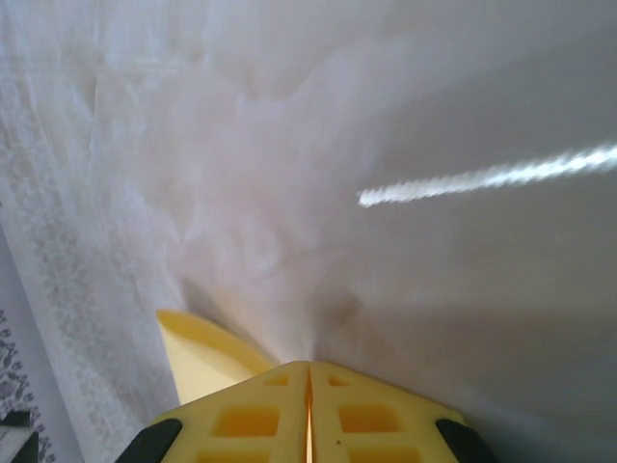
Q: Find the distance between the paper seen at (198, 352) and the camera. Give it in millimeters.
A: It's about 116 mm away.
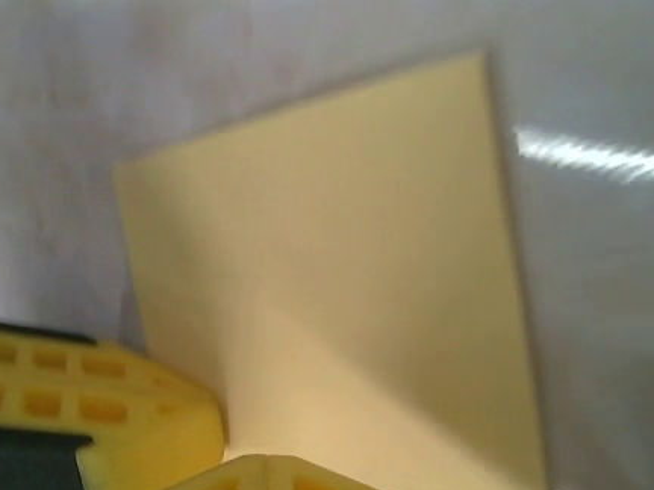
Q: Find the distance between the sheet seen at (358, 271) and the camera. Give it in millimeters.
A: It's about 109 mm away.
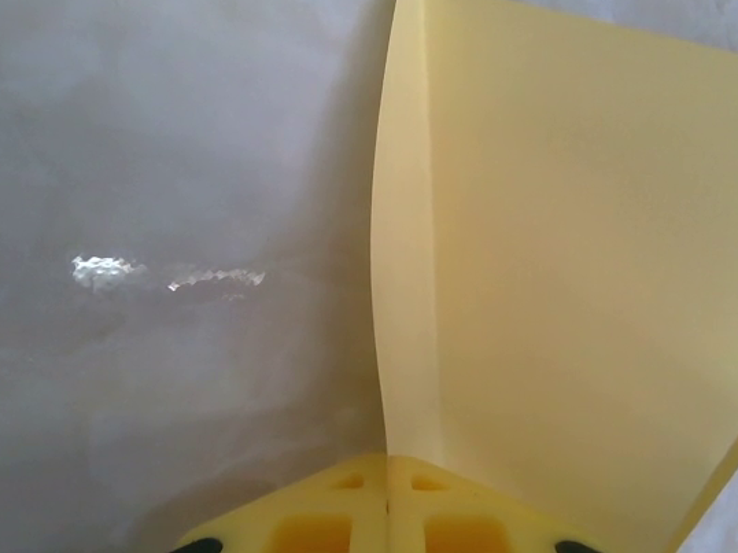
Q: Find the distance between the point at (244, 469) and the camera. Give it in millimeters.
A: It's about 92 mm away.
